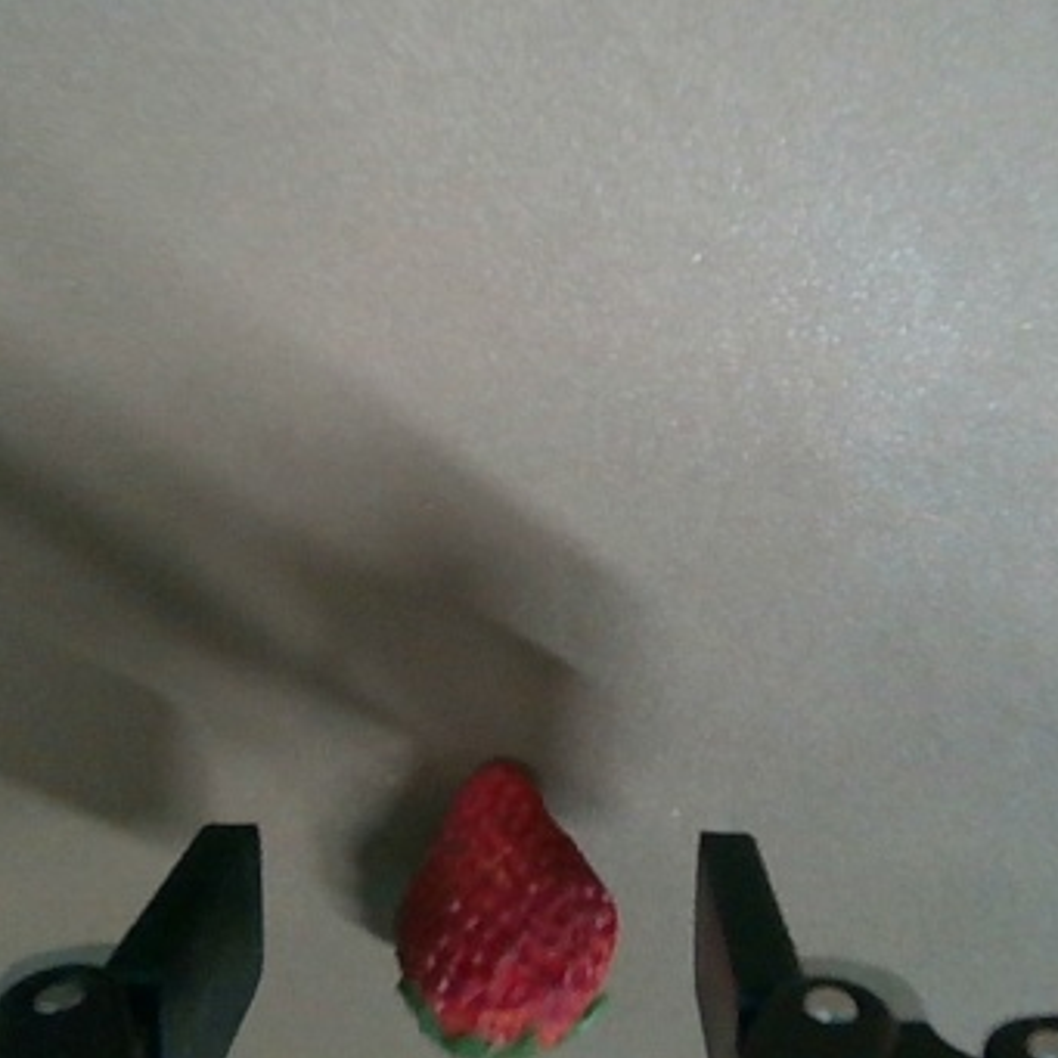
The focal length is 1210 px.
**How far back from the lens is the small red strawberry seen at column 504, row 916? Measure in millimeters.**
149

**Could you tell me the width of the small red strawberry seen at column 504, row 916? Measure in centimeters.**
2.7

